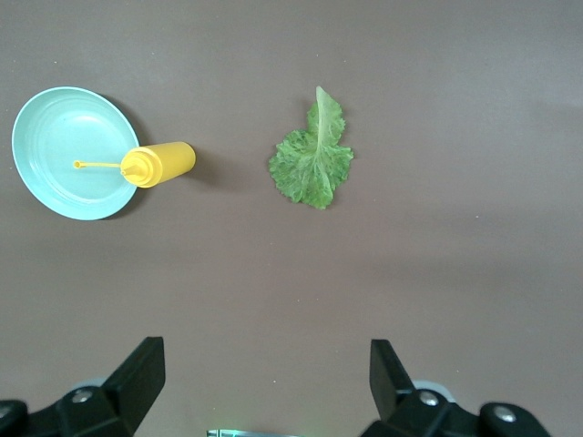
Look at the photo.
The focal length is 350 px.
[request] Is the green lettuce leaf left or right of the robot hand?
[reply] With respect to the fingers, the green lettuce leaf is located on the right.
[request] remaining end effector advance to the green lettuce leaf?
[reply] Only counting the approach direction, the green lettuce leaf is forward of the fingertip plane by 0.376m.
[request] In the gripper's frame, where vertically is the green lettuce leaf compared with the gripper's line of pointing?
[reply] For the arm to point straight at the green lettuce leaf, its up/down shift in the gripper's own frame is 0.098m up.
